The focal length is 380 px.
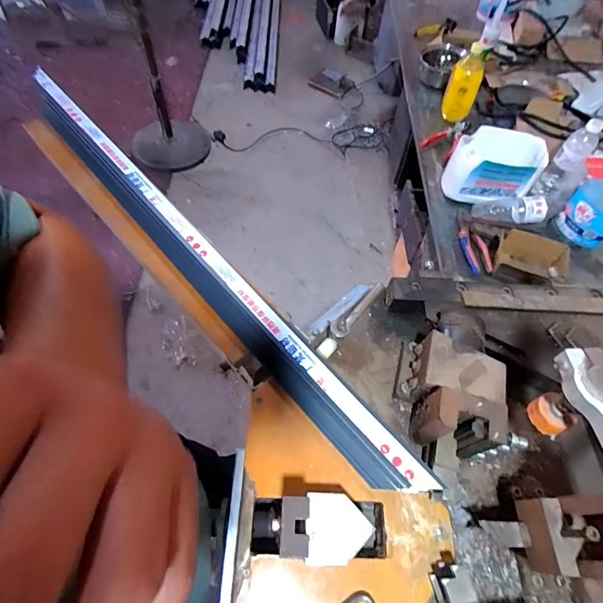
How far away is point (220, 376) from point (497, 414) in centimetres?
137.1

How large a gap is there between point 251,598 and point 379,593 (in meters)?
0.155

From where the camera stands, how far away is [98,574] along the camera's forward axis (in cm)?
9.1

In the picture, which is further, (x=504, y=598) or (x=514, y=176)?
(x=514, y=176)

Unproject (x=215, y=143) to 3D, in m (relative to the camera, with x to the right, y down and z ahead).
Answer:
(-0.582, -1.067, 2.566)

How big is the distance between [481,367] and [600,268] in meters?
0.647

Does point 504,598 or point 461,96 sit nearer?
point 504,598

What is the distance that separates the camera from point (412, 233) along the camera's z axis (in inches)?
59.37

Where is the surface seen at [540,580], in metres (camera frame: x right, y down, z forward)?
(0.290, 0.338, 0.460)

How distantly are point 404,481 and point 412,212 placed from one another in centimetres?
123.9

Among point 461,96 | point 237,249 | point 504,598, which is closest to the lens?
point 504,598

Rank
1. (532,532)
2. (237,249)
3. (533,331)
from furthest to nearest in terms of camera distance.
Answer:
(237,249) → (533,331) → (532,532)

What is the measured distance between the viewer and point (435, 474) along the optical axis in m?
0.481

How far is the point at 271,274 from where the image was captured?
1.887m

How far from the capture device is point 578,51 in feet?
4.825

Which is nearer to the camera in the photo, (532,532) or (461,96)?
(532,532)

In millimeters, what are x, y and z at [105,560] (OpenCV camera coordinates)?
(-48, 63, 93)

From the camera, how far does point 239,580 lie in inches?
18.16

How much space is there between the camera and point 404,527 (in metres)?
0.502

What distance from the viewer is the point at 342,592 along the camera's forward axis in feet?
1.518

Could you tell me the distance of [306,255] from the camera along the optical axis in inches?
78.58

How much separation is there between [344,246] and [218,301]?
5.069ft

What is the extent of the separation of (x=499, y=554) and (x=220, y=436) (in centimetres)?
118.2
